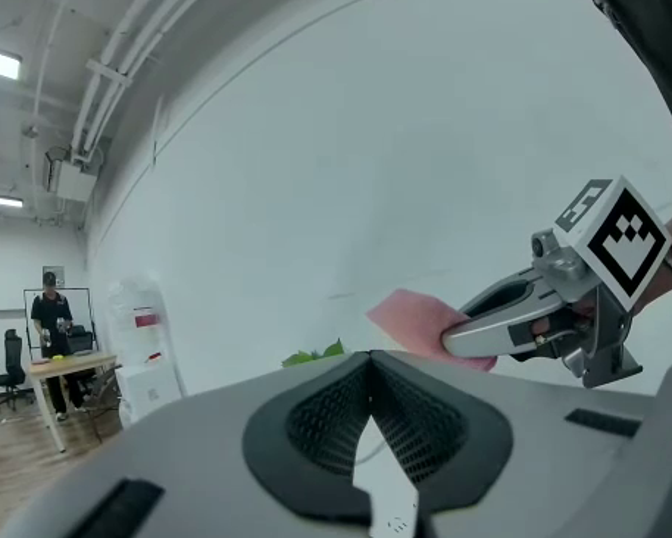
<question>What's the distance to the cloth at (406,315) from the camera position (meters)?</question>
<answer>0.197</answer>
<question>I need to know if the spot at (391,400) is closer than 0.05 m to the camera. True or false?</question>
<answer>false</answer>
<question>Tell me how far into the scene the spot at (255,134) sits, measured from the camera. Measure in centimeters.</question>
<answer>75.1</answer>
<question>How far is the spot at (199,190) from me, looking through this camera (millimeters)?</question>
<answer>922</answer>
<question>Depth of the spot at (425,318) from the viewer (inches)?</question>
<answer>7.5</answer>
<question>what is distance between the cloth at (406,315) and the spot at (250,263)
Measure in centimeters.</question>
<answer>66.8</answer>
